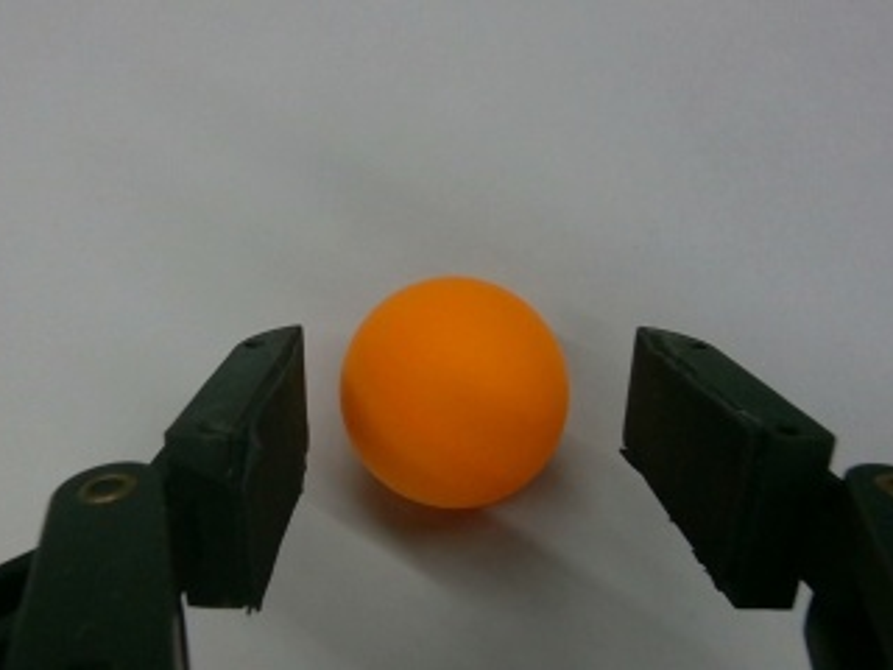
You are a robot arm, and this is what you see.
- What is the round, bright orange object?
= A ball, like a ping-pong ball
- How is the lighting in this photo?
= The lighting is soft and a bit dim, with a faint shadow on the surface.
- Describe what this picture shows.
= An orange ball sits on a plain pale surface between the two dark jaws of a gripper.
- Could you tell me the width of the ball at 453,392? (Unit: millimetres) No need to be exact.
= 39
